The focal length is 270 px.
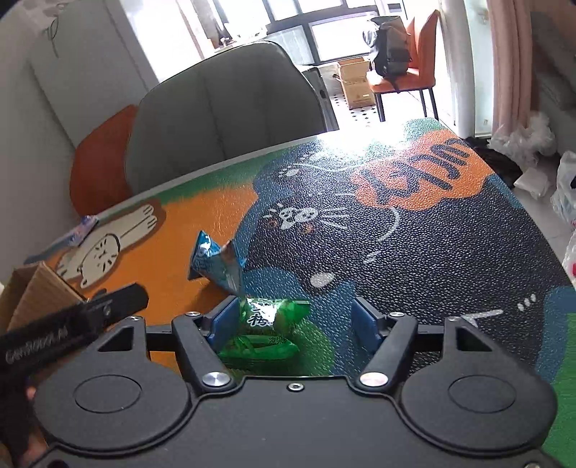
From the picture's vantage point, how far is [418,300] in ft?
0.499

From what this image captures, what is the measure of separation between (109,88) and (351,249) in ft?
3.139

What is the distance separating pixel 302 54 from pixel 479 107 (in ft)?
6.418

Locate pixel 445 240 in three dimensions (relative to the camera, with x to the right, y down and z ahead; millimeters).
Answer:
(109, 1, 175)

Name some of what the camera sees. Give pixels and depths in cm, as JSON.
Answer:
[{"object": "crinkled green snack packet", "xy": [268, 329], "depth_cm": 12.3}]

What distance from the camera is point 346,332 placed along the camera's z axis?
154 millimetres

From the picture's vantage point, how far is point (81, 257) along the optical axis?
0.349 metres

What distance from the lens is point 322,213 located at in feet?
0.770

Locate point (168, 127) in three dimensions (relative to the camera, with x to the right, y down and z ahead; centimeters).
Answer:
(-28.7, -25.0, 52.0)

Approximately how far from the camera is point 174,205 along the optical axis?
0.341 m

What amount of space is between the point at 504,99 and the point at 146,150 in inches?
66.30

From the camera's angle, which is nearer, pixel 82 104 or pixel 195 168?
pixel 195 168

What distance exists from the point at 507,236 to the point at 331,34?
297.6 cm

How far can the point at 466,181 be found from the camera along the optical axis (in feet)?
0.678

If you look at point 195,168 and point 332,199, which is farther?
point 195,168

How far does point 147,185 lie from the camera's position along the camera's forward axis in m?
0.536

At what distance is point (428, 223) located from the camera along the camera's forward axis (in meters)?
0.189

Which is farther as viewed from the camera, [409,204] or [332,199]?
[332,199]
